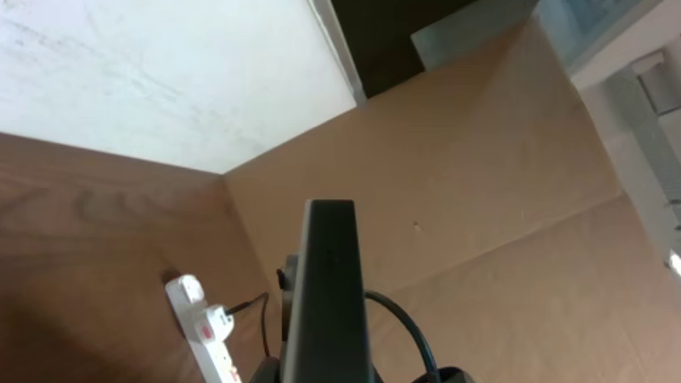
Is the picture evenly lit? No, some areas are much darker
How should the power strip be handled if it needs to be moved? Unplug it first, then lift it by its casing rather than pulling on the cable.
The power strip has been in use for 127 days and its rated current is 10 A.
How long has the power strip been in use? 127 days
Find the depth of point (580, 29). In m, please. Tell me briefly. Around 3.011 m.
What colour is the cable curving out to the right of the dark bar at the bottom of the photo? Black
